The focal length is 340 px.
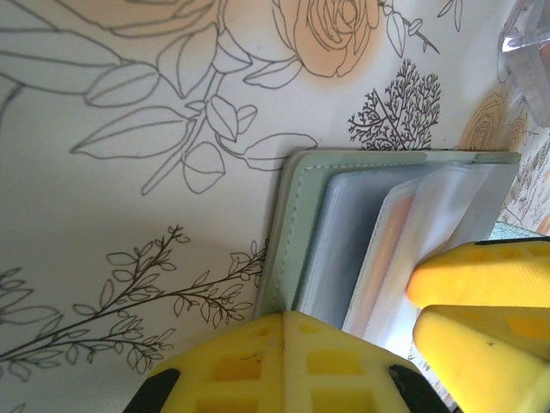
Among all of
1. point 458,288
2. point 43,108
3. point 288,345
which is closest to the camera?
point 43,108

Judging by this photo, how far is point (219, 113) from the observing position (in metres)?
0.060

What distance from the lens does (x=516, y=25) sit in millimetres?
115

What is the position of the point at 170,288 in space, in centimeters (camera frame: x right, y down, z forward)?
(-2.2, 1.7, 6.9)

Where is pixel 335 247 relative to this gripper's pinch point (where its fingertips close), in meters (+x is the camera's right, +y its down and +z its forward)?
(0.015, -0.023, 0.003)

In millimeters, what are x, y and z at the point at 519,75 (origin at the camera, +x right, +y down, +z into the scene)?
(99, -54, 136)

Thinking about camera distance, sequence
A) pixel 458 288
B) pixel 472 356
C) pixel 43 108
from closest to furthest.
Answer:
pixel 43 108
pixel 472 356
pixel 458 288

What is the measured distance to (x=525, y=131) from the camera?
176mm

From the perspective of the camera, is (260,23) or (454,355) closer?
(260,23)

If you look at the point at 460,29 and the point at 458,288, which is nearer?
the point at 460,29

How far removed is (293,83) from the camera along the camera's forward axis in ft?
0.224

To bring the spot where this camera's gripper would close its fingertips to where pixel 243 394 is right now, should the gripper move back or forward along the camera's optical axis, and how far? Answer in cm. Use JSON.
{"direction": "back", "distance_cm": 3.6}

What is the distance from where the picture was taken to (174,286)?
70mm

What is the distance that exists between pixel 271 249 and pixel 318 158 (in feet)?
0.082

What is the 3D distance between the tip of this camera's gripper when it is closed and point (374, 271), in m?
0.042

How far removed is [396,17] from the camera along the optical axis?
0.261 ft

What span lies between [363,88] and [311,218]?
0.035 m

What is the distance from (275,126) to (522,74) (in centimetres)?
12.5

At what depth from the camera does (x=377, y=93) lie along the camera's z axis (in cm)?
8.6

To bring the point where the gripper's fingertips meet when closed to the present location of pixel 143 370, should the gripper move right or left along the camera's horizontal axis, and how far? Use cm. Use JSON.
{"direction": "left", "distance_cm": 3.1}

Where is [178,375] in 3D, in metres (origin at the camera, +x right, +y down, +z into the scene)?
(-0.018, 0.031, 0.062)

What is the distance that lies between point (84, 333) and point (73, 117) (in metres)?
0.039

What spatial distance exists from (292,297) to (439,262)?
7.8 centimetres

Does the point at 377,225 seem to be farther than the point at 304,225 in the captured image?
Yes

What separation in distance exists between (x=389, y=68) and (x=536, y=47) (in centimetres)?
7.1

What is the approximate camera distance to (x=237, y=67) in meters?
0.059

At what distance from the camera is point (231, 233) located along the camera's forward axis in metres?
0.074
